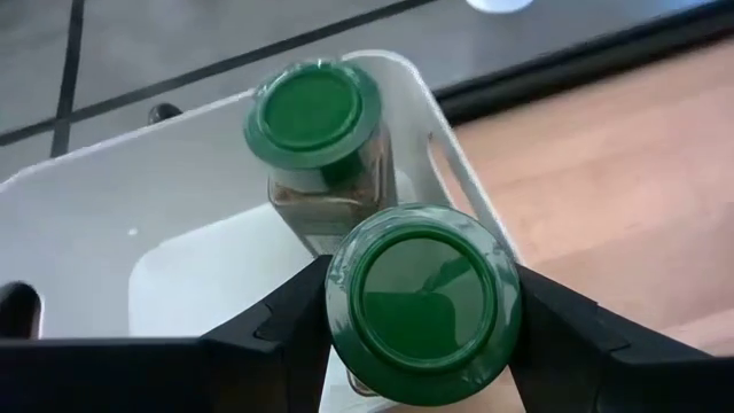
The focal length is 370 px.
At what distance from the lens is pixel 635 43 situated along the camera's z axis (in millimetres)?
236

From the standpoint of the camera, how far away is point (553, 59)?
23.6 centimetres

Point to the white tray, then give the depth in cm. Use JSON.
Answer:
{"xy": [173, 207], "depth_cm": 20.7}

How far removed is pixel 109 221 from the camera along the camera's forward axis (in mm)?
193

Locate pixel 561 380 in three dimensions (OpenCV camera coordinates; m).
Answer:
(0.037, 0.033, 0.071)

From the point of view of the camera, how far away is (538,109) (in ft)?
0.784

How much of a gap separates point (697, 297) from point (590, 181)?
75mm

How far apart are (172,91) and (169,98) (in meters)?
0.039

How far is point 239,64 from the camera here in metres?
1.586

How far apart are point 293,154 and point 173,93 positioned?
1.730m

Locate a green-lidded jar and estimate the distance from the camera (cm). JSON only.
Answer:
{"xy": [423, 301], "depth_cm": 8.2}

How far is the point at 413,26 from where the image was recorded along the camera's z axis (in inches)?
59.29

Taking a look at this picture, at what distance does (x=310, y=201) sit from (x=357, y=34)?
1.587m

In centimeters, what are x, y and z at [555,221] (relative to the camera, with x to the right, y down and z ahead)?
(10.3, 0.6, 20.5)

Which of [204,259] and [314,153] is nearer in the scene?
[314,153]

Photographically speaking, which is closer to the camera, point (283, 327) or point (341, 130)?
point (283, 327)

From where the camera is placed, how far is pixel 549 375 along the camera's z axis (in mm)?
75

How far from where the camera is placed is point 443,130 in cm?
14.6

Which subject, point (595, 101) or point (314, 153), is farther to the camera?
point (595, 101)
